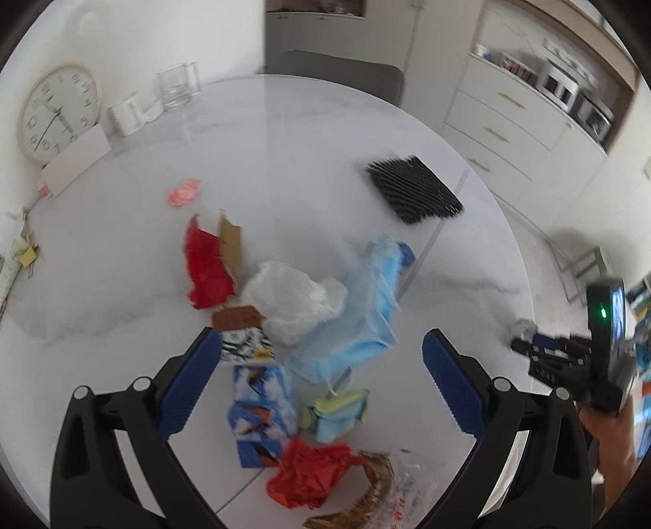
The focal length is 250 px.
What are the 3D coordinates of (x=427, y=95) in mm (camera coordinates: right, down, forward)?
(755, -1215, 1362)

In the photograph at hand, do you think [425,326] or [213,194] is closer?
[425,326]

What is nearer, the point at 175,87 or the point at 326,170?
the point at 326,170

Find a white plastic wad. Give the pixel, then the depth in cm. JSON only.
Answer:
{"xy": [295, 299], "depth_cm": 23.7}

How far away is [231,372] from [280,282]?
10.1 cm

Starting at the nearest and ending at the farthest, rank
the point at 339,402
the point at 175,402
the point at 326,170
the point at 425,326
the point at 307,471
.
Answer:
1. the point at 175,402
2. the point at 307,471
3. the point at 339,402
4. the point at 425,326
5. the point at 326,170

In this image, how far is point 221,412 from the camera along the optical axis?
0.181 m

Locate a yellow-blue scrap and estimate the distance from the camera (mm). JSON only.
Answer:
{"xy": [336, 413], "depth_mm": 183}

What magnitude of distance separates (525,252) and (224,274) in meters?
1.933

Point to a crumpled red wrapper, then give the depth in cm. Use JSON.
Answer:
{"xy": [307, 474], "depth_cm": 13.5}

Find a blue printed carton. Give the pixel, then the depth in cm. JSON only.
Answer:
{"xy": [263, 407], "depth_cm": 16.5}

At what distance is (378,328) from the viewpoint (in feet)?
0.674

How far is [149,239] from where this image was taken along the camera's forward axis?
0.870 ft

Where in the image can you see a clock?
(57, 112)

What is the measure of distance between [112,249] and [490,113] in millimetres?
1969

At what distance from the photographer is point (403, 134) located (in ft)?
1.465

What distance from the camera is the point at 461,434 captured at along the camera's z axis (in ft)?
0.596

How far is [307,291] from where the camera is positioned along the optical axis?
240mm

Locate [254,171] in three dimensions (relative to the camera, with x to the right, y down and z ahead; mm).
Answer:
(-97, -139, 339)

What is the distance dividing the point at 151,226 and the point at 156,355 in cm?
17.4

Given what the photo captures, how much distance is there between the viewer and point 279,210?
0.303 metres

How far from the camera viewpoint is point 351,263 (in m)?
0.272

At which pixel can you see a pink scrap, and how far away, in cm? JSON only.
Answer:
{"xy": [183, 193], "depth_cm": 30.0}
